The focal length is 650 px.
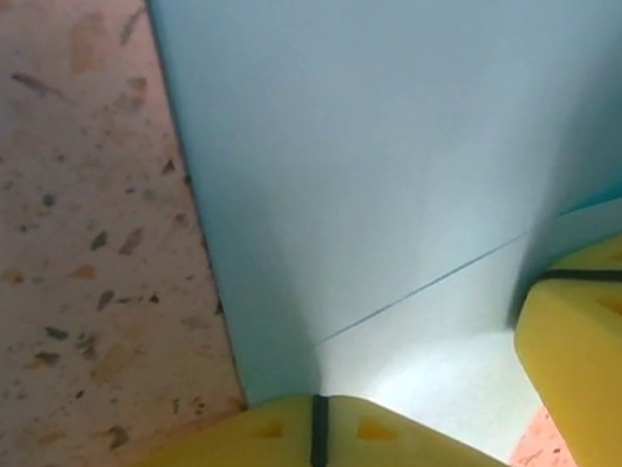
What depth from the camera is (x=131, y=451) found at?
0.082 m

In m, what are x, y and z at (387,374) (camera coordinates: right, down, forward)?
(0.012, 0.021, 0.102)

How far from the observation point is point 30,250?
63 millimetres

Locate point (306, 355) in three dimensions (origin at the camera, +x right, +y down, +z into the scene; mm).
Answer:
(-1, 17, 90)

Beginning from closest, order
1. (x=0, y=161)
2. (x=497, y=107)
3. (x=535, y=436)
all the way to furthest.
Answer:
1. (x=0, y=161)
2. (x=497, y=107)
3. (x=535, y=436)

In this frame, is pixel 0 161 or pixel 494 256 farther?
pixel 494 256

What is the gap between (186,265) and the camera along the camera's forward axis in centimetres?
7.3

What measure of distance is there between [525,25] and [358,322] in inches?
1.80

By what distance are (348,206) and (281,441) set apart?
0.029m

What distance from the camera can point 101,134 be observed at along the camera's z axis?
61mm

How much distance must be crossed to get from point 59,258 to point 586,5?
2.93 inches

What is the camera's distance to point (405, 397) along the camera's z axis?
0.351 ft

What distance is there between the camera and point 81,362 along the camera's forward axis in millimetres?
72

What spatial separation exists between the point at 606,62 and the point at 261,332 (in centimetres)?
6.4

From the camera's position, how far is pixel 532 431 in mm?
137

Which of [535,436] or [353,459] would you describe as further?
[535,436]

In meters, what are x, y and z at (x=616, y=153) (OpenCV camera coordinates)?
(0.050, -0.013, 0.106)

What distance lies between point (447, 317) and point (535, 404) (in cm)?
4.3

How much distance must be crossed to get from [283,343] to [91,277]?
0.029 meters

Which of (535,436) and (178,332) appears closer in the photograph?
(178,332)

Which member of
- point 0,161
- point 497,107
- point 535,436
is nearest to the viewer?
point 0,161

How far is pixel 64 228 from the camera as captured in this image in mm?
64

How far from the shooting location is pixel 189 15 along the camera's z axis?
60mm
